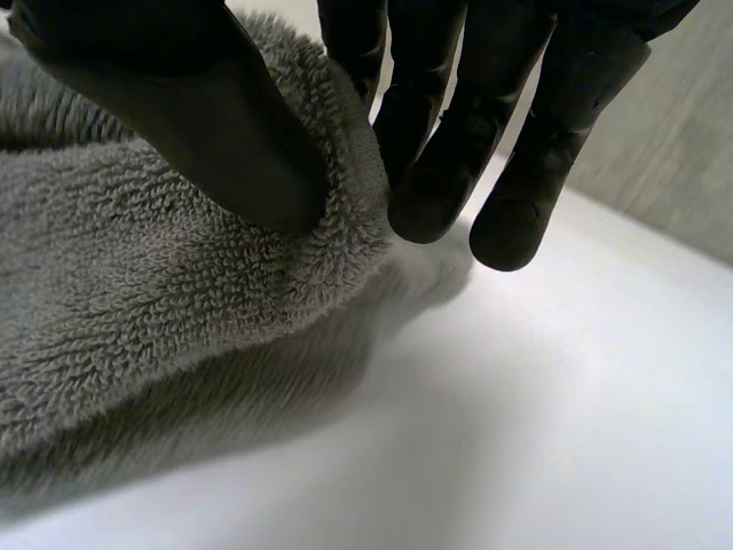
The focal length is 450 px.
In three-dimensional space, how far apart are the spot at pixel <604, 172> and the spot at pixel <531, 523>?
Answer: 45.3 cm
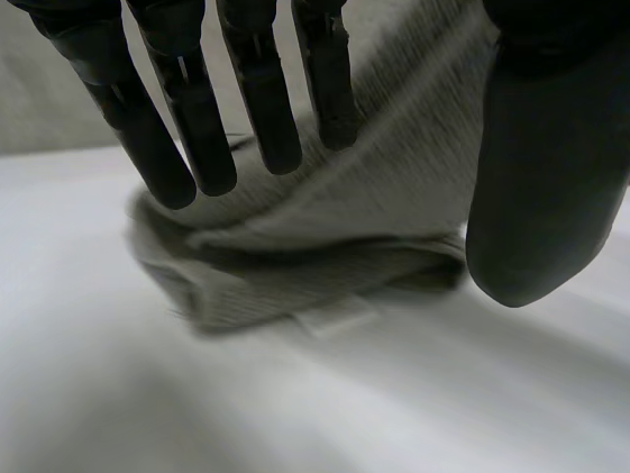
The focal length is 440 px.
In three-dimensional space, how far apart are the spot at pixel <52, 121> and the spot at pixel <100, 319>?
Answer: 46.0 cm
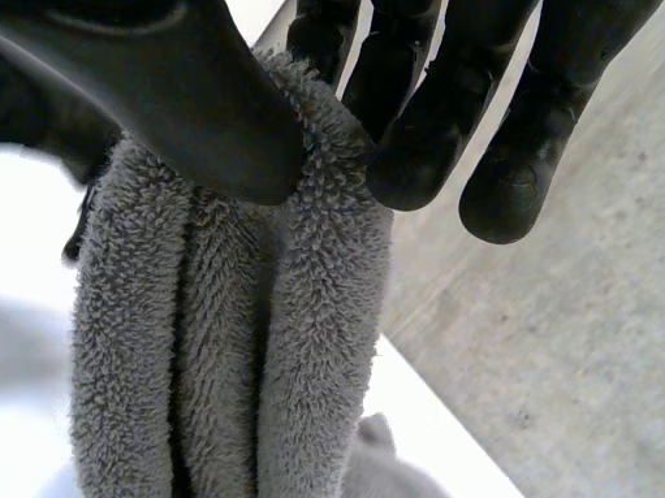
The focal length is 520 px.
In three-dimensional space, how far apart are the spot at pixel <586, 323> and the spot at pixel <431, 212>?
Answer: 26.3 cm
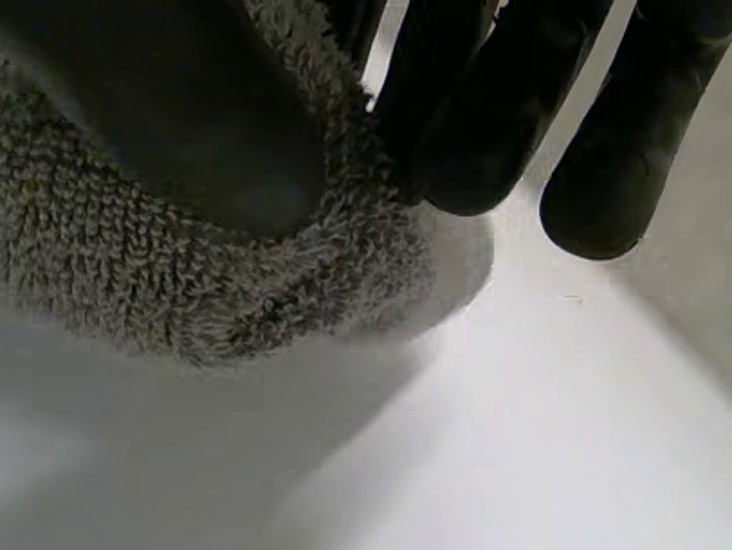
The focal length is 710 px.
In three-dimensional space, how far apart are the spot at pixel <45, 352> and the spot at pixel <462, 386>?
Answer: 24.1 cm
